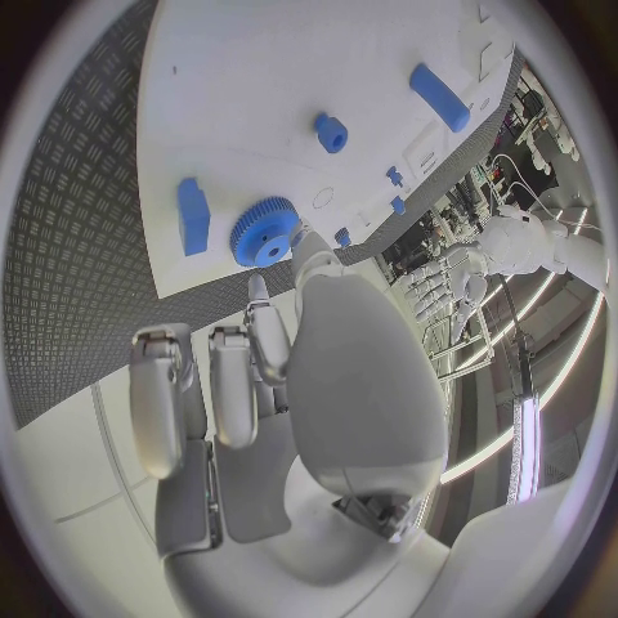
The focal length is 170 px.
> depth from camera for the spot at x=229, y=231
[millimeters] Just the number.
122
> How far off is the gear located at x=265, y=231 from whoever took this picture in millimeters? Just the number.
122
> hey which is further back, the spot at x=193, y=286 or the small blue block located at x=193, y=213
spot at x=193, y=286
